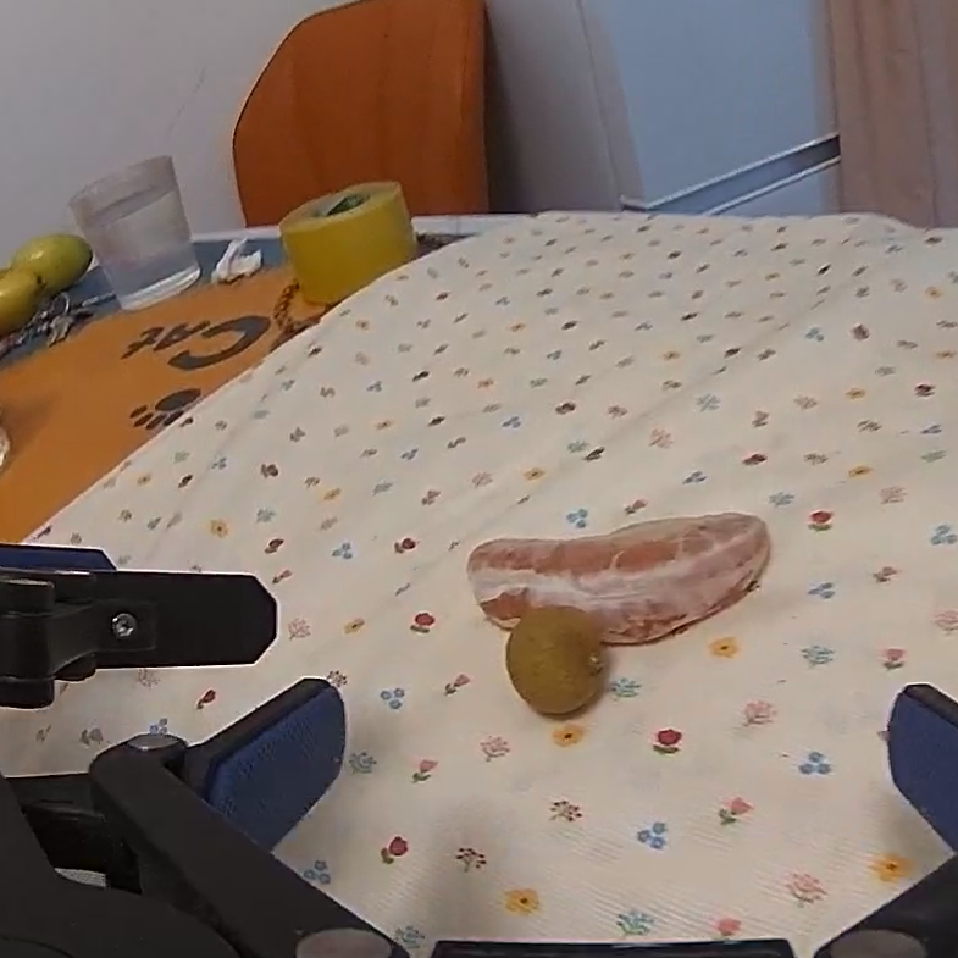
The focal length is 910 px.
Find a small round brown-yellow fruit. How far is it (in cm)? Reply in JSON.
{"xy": [557, 666], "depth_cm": 22.5}
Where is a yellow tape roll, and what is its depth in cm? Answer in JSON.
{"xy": [345, 237], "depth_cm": 50.3}
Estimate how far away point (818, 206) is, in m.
1.147
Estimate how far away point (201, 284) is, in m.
0.628
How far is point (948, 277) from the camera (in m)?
0.391
